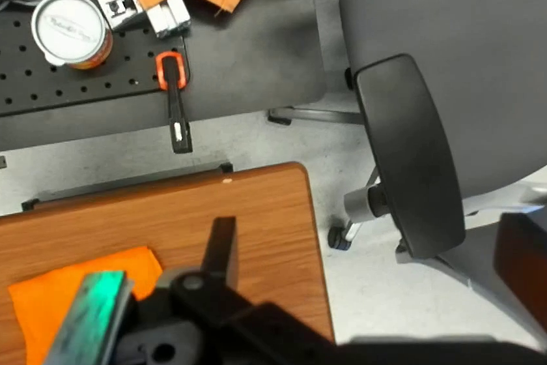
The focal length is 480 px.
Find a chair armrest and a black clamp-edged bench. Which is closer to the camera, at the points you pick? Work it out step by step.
Chair armrest: pixel (410, 155), depth ≈ 55.1 cm
Black clamp-edged bench: pixel (17, 77), depth ≈ 50.1 cm
Compare the depths: 50.1 < 55.1
Closer to the camera: black clamp-edged bench
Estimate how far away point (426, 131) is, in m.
0.555
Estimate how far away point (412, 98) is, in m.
0.553
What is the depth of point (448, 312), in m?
1.421
